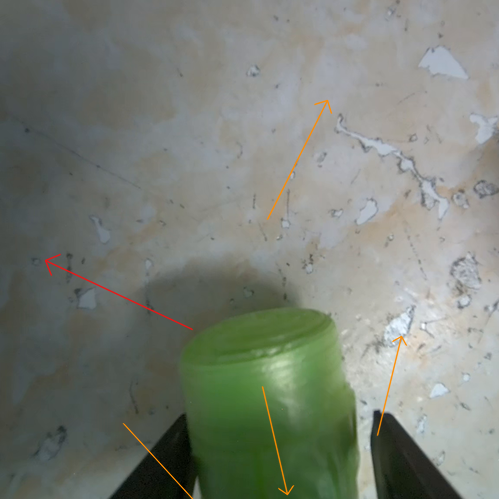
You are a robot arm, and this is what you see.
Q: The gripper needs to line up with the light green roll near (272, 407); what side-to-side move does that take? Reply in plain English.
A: From here, 0.5 cm to the left.
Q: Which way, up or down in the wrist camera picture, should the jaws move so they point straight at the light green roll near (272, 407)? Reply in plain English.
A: Up, as the camera sees it.
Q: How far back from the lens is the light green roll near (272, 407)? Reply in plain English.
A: The depth is 7.2 cm.
